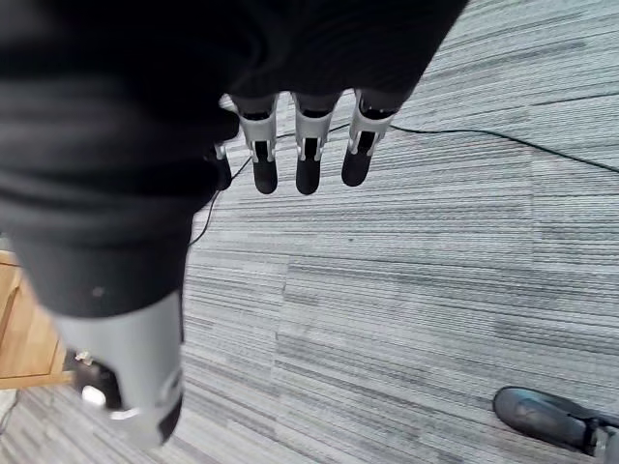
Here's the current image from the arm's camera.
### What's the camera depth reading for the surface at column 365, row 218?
roughly 65.0 cm

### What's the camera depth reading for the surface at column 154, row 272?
roughly 6.4 cm

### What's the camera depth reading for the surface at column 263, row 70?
roughly 7.1 cm

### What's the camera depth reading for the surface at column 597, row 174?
roughly 48.1 cm

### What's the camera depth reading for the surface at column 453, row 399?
roughly 51.2 cm

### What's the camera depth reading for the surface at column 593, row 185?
roughly 48.1 cm

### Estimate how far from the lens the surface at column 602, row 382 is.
roughly 42.9 cm

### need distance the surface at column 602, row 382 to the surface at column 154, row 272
roughly 61.6 cm

